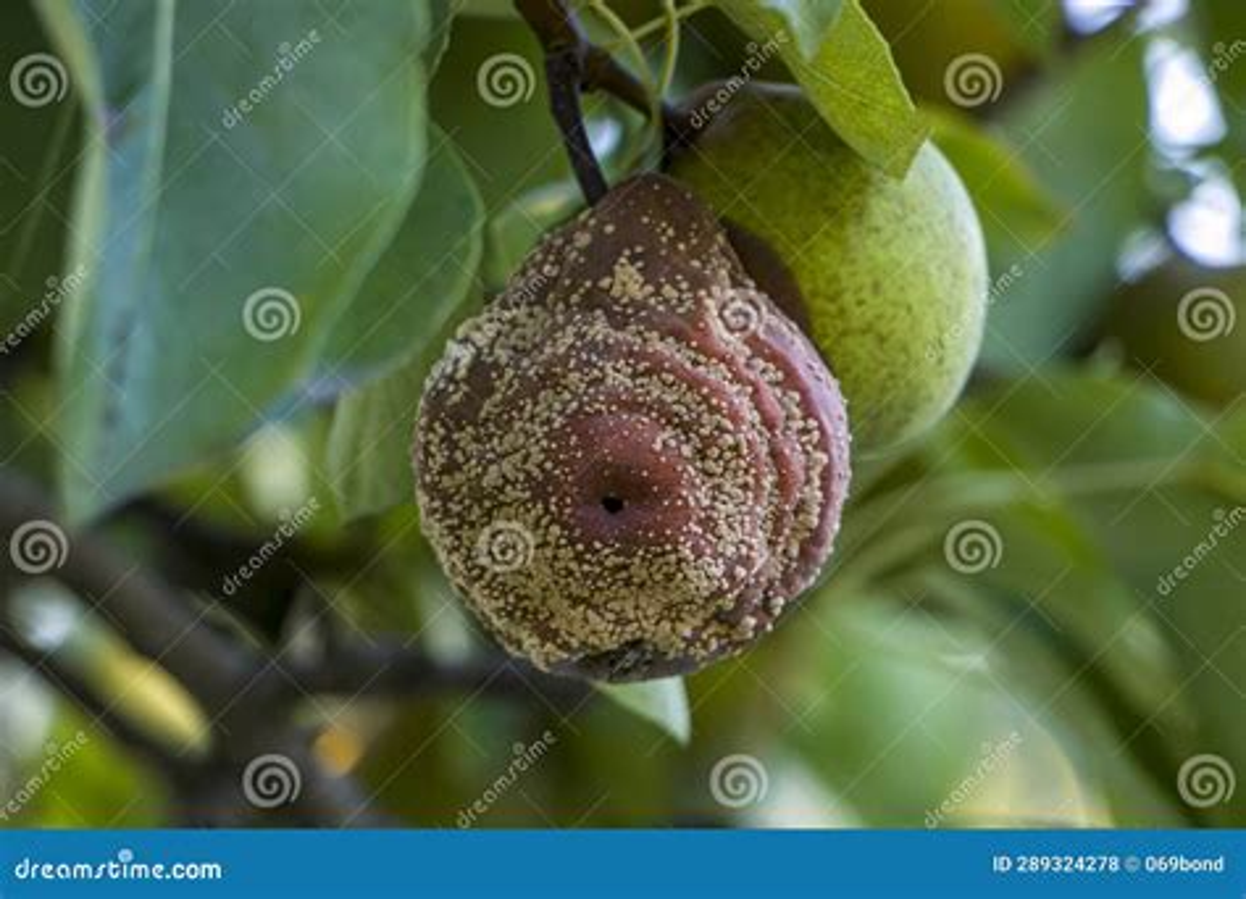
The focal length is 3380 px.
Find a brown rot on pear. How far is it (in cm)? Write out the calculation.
Pixel: (629, 448)
Opposite edges: (613, 679), (650, 174)
Span in the image = sqrt((650 - 613)^2 + (679 - 174)^2) = 506 px
Actual span ≈ 7.3 cm
Depth = focal length * actual span / span in the image = 3380 * 7.3 / 506 = 48.8 cm
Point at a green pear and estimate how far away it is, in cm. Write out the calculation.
Pixel: (855, 253)
Opposite edges: (718, 93), (958, 392)
Span in the image = sqrt((958 - 718)^2 + (392 - 93)^2) = 383 px
Actual span ≈ 6.1 cm
Depth = focal length * actual span / span in the image = 3380 * 6.1 / 383 = 53.8 cm
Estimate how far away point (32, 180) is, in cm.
58.4
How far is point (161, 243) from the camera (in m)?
0.455
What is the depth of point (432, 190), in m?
0.537
